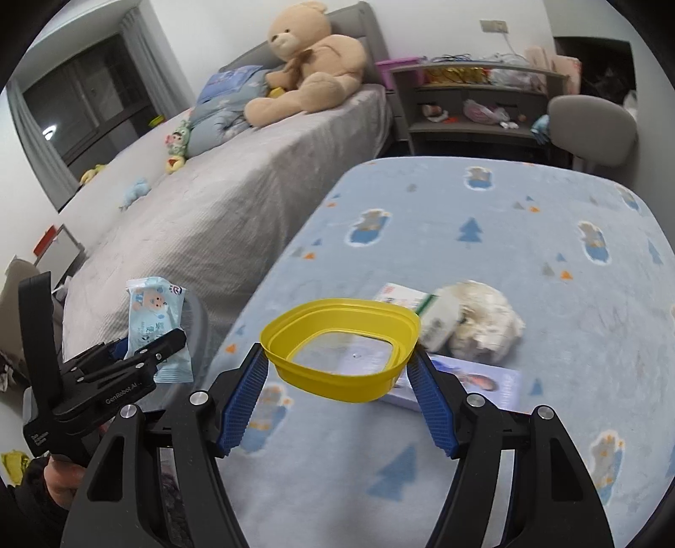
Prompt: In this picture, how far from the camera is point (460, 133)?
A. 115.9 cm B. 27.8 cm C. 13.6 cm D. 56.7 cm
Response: A

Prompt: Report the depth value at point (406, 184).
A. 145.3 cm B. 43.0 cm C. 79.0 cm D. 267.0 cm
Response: B

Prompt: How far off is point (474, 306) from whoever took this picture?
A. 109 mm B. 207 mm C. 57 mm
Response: B

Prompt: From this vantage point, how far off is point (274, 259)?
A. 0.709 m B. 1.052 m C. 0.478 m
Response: A

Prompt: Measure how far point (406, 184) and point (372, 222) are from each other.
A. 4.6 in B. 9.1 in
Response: A

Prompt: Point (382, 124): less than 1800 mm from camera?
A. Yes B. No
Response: A

